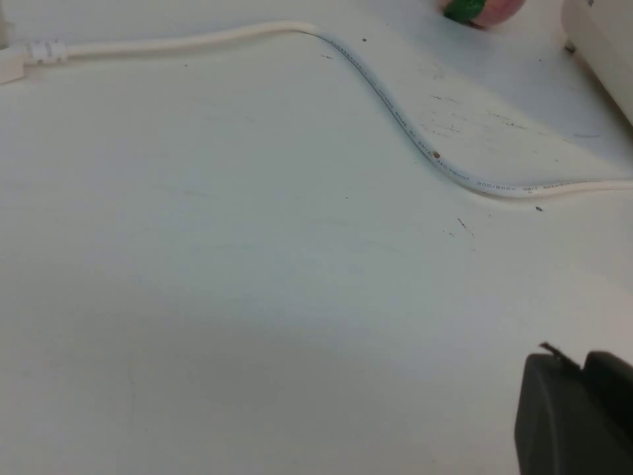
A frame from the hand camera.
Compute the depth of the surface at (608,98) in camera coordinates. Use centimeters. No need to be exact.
about 47 centimeters

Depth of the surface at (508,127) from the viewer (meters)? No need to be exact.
about 0.38 meters

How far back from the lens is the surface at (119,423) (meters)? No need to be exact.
about 0.18 meters

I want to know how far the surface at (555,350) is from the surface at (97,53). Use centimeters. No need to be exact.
about 26 centimeters

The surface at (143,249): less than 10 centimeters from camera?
no

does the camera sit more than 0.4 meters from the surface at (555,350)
no

